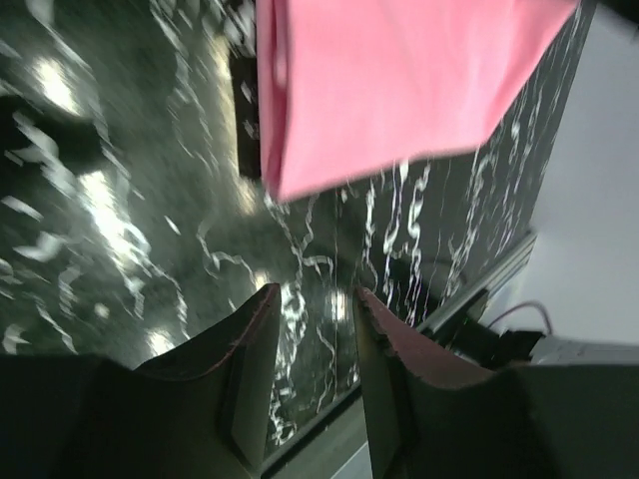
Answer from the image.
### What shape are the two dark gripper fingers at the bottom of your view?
Tapered, narrowing towards the tips

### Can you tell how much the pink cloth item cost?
No, I can't tell its price from a photo.

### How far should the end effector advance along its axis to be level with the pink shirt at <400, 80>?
About 16.9 centimeters

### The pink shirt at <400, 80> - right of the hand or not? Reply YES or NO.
YES

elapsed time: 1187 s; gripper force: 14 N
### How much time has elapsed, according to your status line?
1187 s

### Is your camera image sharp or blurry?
The image is somewhat blurry, with soft edges on the cloth.

